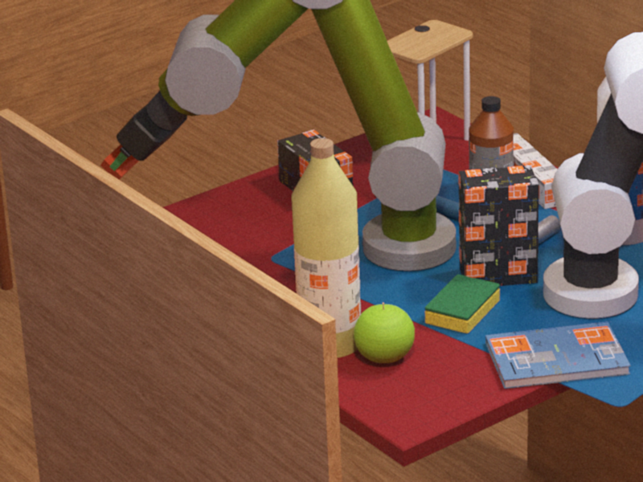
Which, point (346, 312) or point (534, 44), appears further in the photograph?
point (534, 44)

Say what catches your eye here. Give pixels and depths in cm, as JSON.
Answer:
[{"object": "book", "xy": [557, 355], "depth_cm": 310.4}, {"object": "bottle", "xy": [490, 137], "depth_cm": 347.9}]

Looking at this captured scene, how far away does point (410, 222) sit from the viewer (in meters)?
3.343

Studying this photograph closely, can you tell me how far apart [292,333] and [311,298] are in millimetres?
292

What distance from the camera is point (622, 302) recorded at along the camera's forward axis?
3.211m

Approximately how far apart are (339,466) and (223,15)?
0.712 meters

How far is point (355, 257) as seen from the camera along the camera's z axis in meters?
3.101

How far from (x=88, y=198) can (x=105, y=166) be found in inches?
8.50

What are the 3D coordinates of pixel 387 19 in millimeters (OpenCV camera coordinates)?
(182, -616, 6319)

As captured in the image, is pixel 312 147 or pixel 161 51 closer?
pixel 312 147

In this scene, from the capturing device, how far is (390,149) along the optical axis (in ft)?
10.721

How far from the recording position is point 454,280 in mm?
3268

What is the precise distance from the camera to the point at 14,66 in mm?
5636

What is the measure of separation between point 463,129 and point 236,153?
1.909 m

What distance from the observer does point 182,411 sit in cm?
314.1

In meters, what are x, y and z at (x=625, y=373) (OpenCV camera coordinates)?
(0.413, 0.181, 3.080)

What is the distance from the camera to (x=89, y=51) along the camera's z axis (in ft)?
18.946
